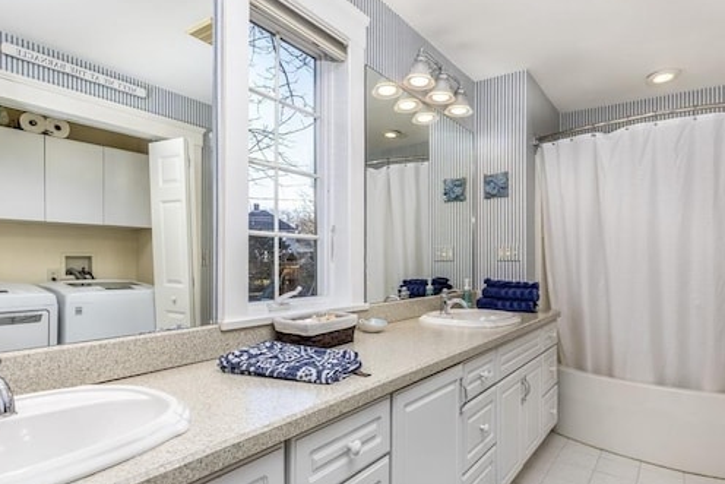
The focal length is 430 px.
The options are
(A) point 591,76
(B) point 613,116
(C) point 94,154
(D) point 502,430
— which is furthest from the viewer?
(B) point 613,116

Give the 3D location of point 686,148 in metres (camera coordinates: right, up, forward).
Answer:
(1.87, 0.53, 2.60)

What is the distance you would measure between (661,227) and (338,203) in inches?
80.3

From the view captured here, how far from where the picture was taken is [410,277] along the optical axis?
2.44 meters

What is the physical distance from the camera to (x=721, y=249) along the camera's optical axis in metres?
2.48

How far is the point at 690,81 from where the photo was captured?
10.1 ft

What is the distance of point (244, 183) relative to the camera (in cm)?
143

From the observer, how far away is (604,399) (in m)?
2.68

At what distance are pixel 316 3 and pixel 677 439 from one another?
2.93 meters

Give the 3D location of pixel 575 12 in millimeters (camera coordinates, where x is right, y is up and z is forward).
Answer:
(1049, 1128, 2252)

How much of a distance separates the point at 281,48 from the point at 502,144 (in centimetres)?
177

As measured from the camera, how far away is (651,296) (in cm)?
267

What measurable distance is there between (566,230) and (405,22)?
5.50ft

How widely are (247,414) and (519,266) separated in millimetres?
2398

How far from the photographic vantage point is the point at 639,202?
8.97 feet

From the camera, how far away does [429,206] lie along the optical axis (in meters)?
2.64

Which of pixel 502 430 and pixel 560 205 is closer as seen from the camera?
pixel 502 430

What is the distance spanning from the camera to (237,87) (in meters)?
1.41

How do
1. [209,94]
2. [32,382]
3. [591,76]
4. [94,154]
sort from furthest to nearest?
[591,76]
[209,94]
[94,154]
[32,382]

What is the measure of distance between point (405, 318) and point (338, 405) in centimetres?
141

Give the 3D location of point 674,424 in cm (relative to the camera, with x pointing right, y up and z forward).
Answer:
(178, -105, 247)

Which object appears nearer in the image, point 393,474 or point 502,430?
point 393,474

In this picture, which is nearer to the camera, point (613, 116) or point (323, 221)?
point (323, 221)
